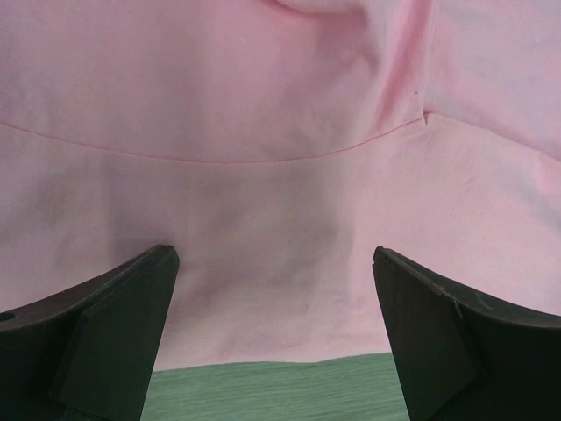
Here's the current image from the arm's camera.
* **distance between point (x=51, y=399) and point (x=458, y=106) (cm):** 20.6
* **point (x=51, y=399) camera range (cm):** 6.9
* **range to point (x=448, y=195) (cm):** 19.4
* **distance from camera to point (x=367, y=317) (cm):** 19.5
